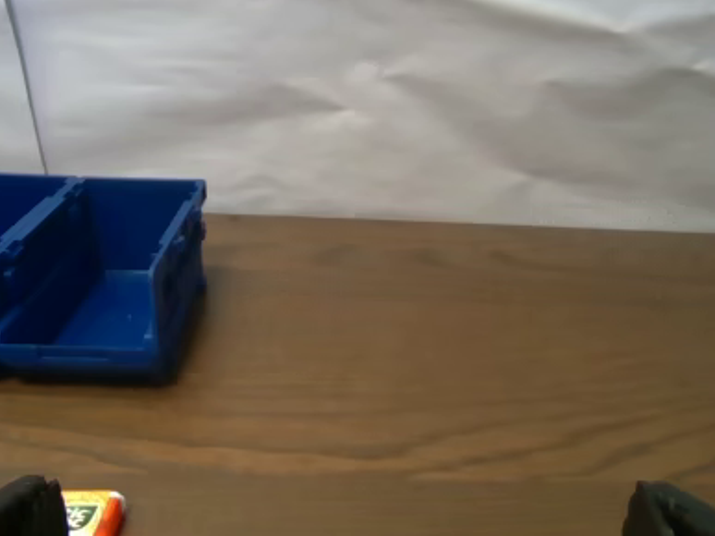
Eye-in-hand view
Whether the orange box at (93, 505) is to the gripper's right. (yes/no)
no
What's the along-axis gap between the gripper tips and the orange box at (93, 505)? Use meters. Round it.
~0.10 m
